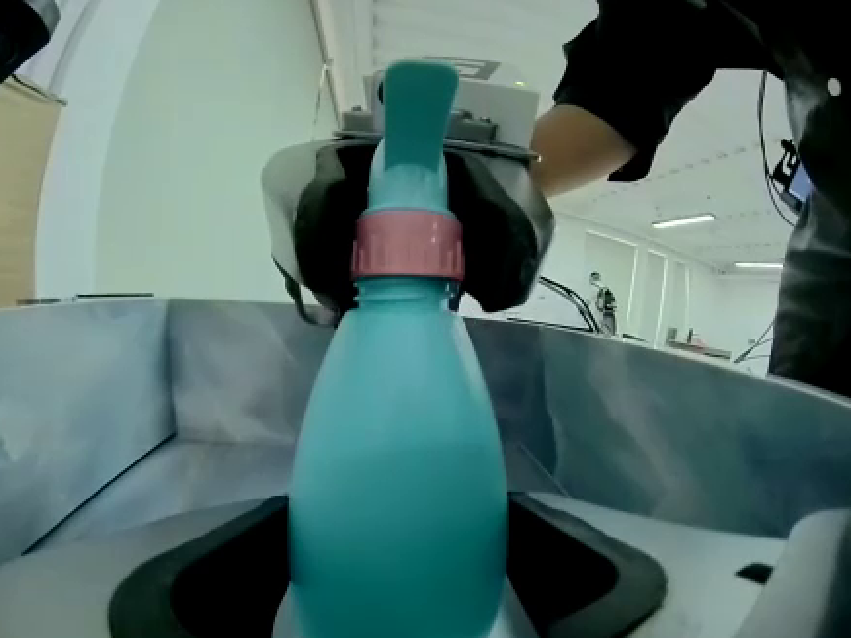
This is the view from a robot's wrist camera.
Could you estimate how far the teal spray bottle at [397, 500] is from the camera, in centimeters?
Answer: 6.1 cm
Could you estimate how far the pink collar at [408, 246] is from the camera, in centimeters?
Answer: 6.6 cm
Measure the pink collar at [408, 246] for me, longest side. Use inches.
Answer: 1.0 in
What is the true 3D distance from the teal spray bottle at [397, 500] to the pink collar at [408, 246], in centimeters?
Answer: 5.8 cm
